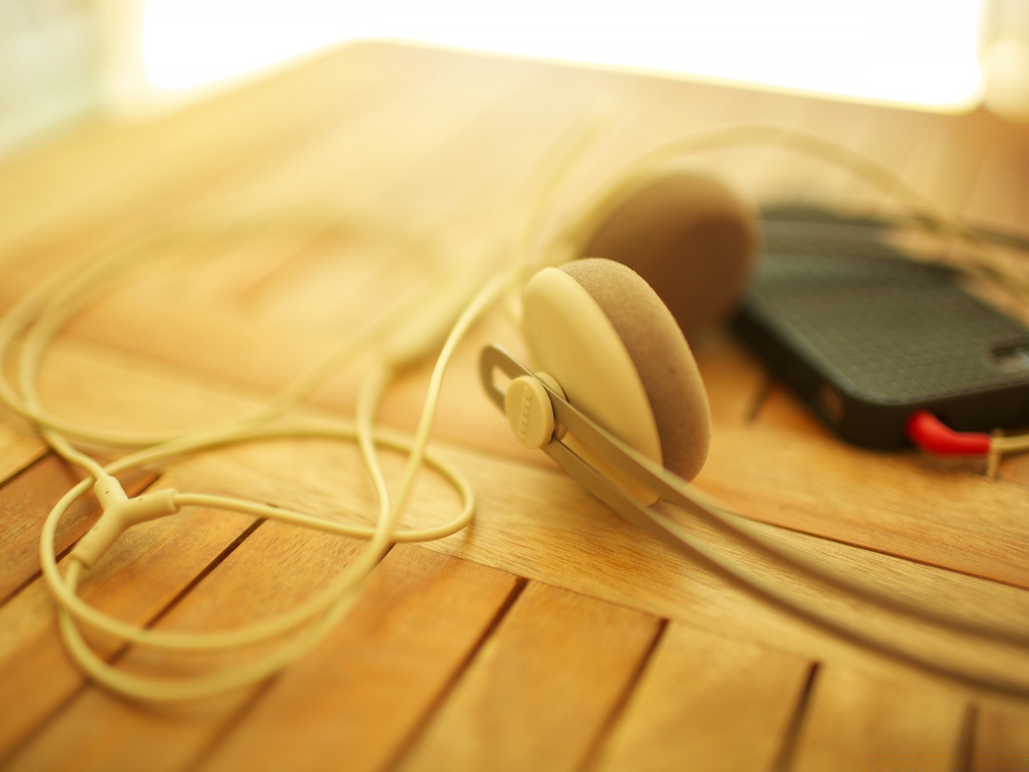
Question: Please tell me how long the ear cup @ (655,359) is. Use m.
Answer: 0.050

